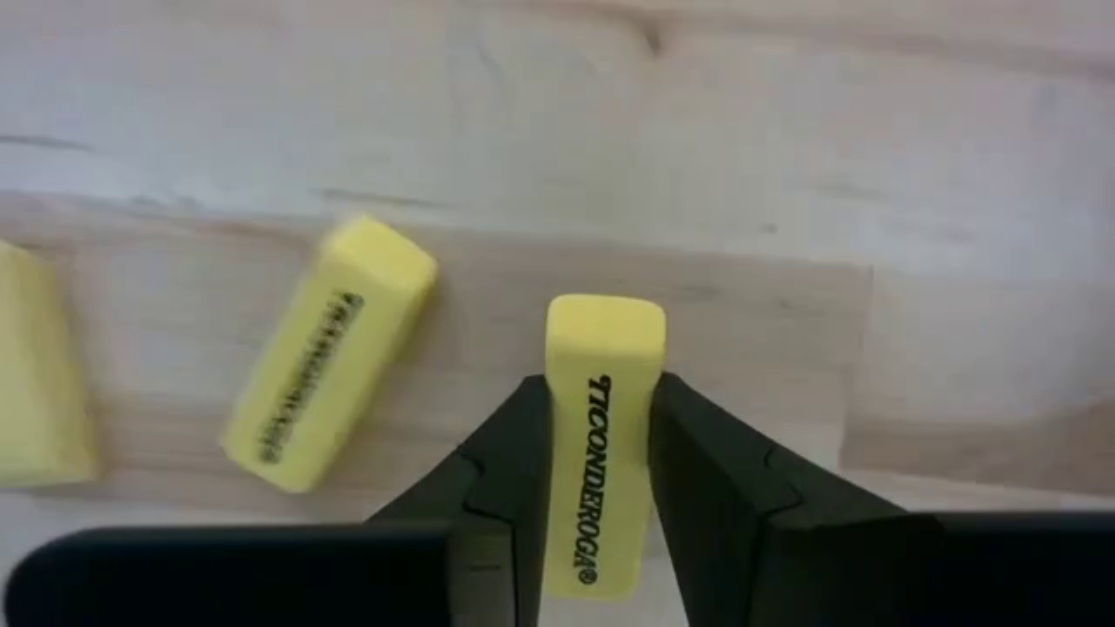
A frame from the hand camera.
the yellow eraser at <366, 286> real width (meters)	0.022
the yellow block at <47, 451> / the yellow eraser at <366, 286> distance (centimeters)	8.3
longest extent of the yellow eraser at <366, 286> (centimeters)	5.9
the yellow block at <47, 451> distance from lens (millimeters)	123
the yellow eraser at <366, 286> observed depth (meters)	0.112
